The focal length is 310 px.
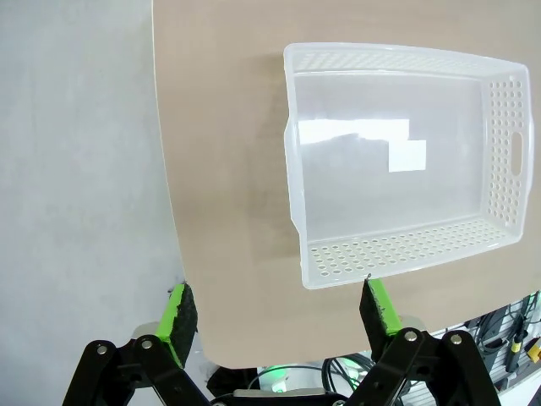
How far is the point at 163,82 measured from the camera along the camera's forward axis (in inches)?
11.12

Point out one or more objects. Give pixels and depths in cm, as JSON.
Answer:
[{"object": "basket", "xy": [297, 161], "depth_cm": 24.4}]

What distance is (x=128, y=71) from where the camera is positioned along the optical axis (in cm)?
104.2

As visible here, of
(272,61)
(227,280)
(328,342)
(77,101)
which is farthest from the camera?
(77,101)

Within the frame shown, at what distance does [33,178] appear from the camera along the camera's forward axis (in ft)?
3.65

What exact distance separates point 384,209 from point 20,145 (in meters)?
1.51

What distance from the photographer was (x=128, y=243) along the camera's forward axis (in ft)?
4.09

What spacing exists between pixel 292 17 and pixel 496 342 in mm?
927

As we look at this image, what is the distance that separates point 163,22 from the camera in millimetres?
263

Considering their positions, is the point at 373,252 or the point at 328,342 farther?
the point at 328,342

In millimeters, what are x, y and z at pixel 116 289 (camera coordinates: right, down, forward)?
(-738, 396, 1305)

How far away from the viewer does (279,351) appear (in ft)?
1.27

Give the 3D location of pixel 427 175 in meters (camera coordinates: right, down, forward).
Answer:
(0.188, -0.038, 0.333)

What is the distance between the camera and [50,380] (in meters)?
1.46

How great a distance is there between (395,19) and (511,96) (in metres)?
0.17

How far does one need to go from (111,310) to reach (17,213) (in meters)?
0.69

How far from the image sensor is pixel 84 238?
1.22 metres

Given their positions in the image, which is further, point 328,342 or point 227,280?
point 328,342
